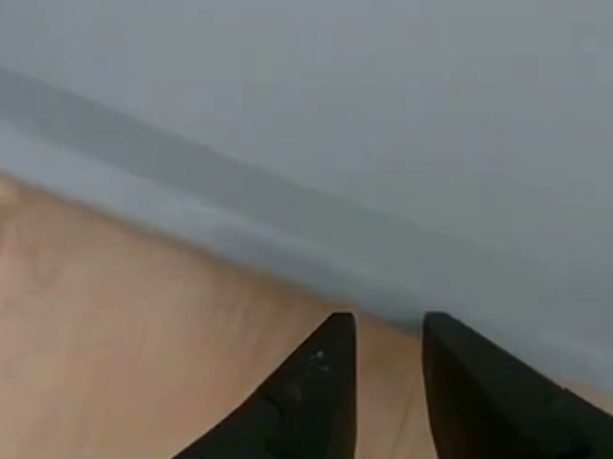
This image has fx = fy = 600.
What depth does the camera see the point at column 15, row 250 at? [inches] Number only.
5.0
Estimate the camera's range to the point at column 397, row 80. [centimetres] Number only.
13.3
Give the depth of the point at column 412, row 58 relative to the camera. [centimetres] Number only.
13.3
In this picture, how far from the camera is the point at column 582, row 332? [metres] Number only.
0.119
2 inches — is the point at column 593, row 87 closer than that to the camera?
Nope.
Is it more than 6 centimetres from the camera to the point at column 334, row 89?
Yep.
